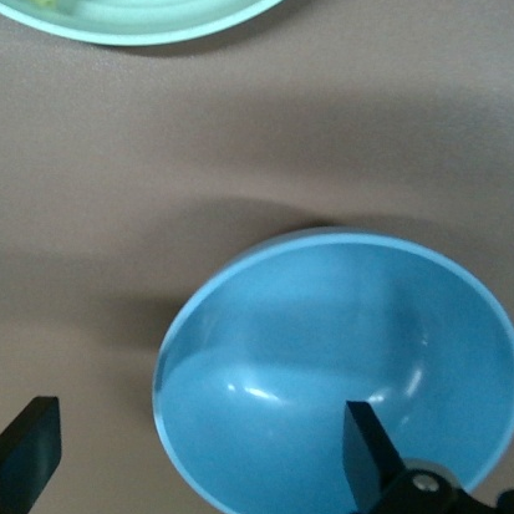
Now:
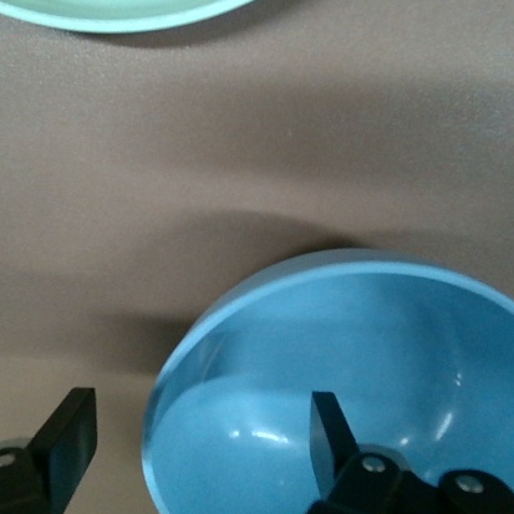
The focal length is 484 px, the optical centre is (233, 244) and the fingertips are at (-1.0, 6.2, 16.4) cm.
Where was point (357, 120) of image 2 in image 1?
[337, 119]
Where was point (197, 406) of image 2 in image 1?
[199, 369]
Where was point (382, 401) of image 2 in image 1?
[361, 365]
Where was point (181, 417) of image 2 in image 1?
[184, 376]
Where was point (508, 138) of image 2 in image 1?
[466, 135]
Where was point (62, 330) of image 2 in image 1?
[80, 304]
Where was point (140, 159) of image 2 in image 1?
[150, 153]
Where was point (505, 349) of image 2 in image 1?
[461, 312]
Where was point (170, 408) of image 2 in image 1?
[175, 370]
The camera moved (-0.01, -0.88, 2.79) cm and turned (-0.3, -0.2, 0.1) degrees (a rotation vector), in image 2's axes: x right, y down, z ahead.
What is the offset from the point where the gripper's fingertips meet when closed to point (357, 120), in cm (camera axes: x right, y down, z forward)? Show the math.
Same point in image 1: (337, 119)
Lens distortion: small
Without the rotation = (337, 119) rotated by (0.3, 0.2, -0.1) degrees = (339, 116)
Disparity in x = 339 - 357 = -18 px
Pixels from centre = 339 - 233 = 106 px
Depth = (focal length * move right - pixels from centre * move ahead) / disparity = (484 * (-0.01) - 106 * 2.79) / (-18) = (-4.84 - 295.74) / (-18) = -300.58 / (-18) = 16.7 cm
Right of the camera = (x - centre x) * depth / focal length = (357 - 233) * 16.7 / 484 = 4.3 cm
Down from the camera = (y - centre y) * depth / focal length = (120 - 244) * 16.7 / 484 = -4.3 cm
From the fingertips = (right, down, depth) - fingertips = (4.3, -4.3, 16.7) - (-1.0, 6.2, 16.4) = (5.3, -10.5, 0.3) cm
Is that point where the fingertips would close? no
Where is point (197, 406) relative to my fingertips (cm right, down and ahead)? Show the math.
Same point in image 1: (199, 369)
Lens distortion: small
Without the rotation = (199, 369) rotated by (0.3, 0.2, -0.1) degrees = (201, 366)
Disparity in y = 366 - 406 = -40 px
Pixels from centre = 366 - 244 = 122 px
Depth = (focal length * move down - pixels from centre * move ahead) / disparity = (484 * (-0.88) - 122 * 2.79) / (-40) = (-425.92 - 340.38) / (-40) = -766.3 / (-40) = 19.2 cm
Right of the camera = (x - centre x) * depth / focal length = (197 - 233) * 19.2 / 484 = -1.4 cm
Down from the camera = (y - centre y) * depth / focal length = (406 - 244) * 19.2 / 484 = 6.4 cm
From the fingertips = (right, down, depth) - fingertips = (-1.4, 6.4, 19.2) - (-1.0, 6.2, 16.4) = (-0.4, 0.2, 2.8) cm
Is that point where the fingertips would close? no
